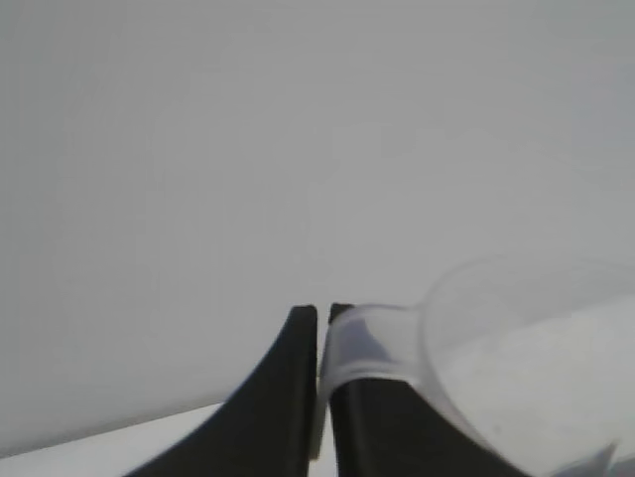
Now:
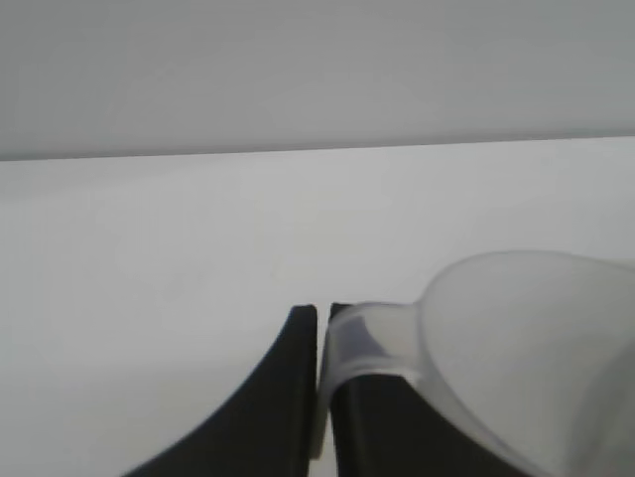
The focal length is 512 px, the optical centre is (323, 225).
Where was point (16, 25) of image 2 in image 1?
out of view
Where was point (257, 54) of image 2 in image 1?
[154, 339]
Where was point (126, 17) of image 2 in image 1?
[24, 329]
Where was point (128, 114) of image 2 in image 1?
[26, 413]
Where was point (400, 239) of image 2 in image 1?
out of view
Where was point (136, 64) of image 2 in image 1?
[34, 366]
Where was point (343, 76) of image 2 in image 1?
[237, 344]
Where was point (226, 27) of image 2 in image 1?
[122, 322]
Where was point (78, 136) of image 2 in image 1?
out of view
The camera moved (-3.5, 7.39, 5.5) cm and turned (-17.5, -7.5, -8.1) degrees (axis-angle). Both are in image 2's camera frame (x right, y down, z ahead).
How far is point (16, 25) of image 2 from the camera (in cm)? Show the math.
Same point in image 1: out of view, so can't triangulate
Depth by eye ≈ 37.7 cm
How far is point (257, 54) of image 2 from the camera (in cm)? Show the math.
Same point in image 1: (154, 339)
Lens distortion: small
With the camera's turn undone = (154, 339) rotated by (17.5, 7.5, 8.1) degrees = (225, 161)
Disparity in y = 161 - 54 = 107 px
Pixels from centre = 161 - 225 = -64 px
Depth = (focal length · move down - pixels from centre · move ahead) / disparity = (512 · 7.39 - (-64) · 5.5) / 107 = (3783.68 - (-352)) / 107 = 4135.68 / 107 = 38.7 cm
